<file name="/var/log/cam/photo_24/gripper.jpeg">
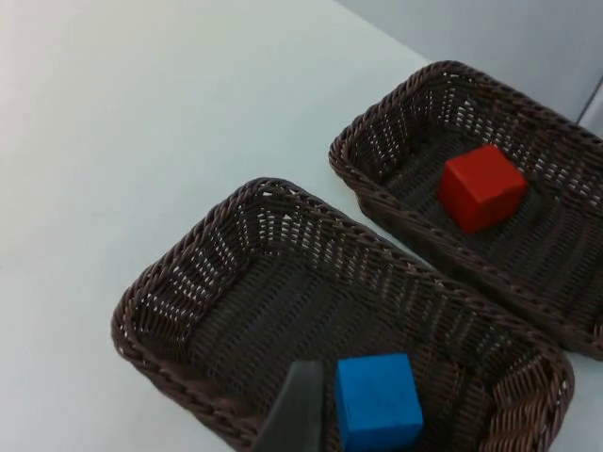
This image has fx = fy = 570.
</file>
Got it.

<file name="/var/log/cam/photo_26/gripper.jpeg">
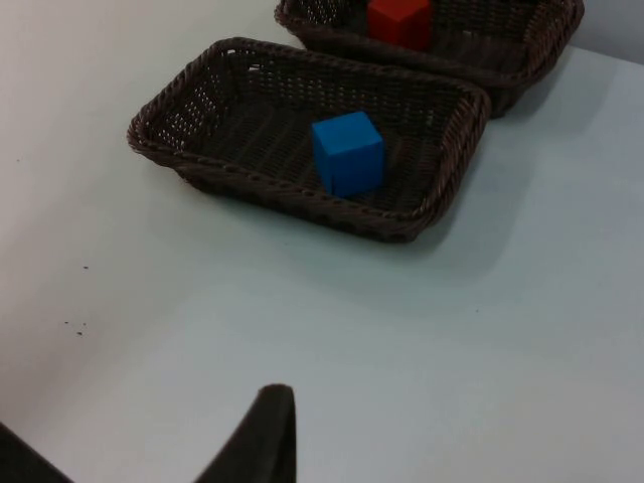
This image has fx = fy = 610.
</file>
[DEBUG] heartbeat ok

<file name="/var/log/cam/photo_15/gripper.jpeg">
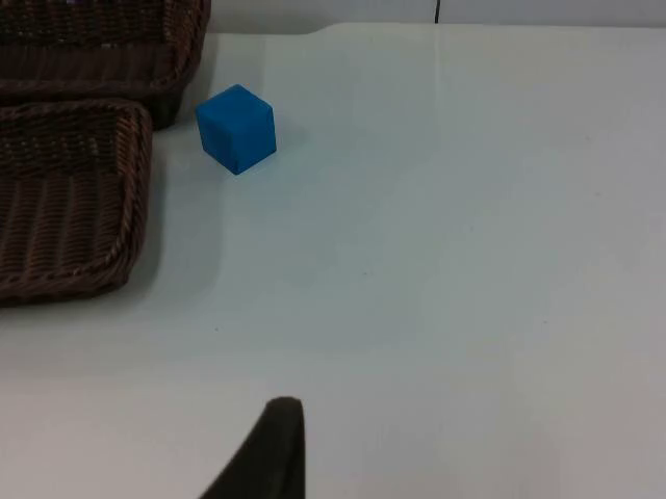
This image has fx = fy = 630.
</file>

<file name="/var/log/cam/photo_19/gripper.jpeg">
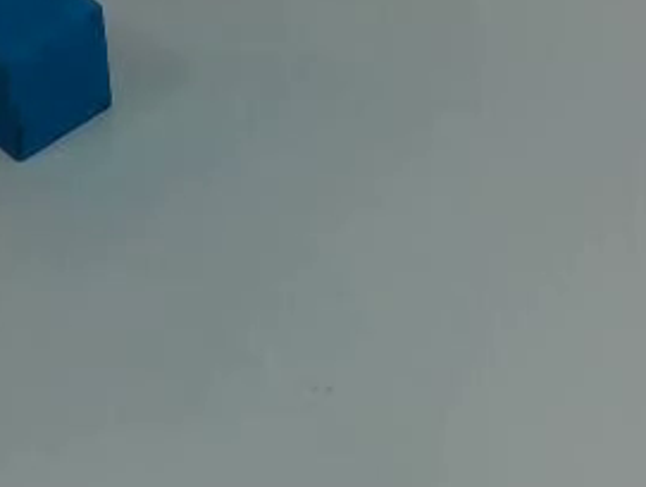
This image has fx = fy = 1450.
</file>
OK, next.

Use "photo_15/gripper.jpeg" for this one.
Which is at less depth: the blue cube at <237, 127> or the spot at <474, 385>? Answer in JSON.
{"result": "spot at <474, 385>"}
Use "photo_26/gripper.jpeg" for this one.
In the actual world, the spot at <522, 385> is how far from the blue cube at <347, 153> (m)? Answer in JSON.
{"result_m": 0.227}
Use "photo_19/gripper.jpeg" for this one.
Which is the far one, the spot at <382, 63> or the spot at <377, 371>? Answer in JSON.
{"result": "spot at <382, 63>"}
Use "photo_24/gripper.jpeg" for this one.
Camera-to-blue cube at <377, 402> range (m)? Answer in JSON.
{"result_m": 0.377}
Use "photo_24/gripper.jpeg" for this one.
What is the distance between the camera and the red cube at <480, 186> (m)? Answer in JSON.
{"result_m": 0.477}
